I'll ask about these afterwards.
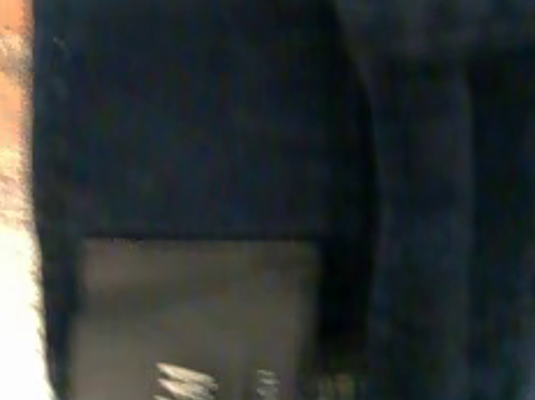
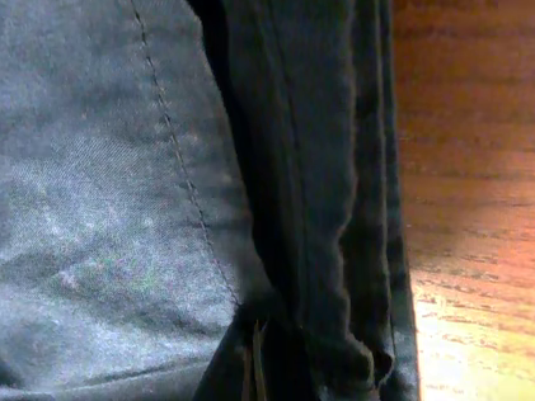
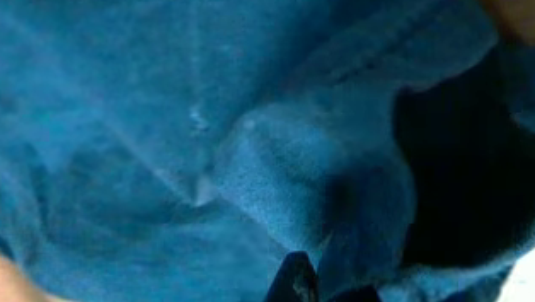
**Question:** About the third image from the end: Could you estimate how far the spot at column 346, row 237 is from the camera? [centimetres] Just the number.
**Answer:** 10.1

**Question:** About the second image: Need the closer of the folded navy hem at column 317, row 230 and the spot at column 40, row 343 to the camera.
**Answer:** folded navy hem at column 317, row 230

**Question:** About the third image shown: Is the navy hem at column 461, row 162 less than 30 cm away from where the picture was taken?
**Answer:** yes

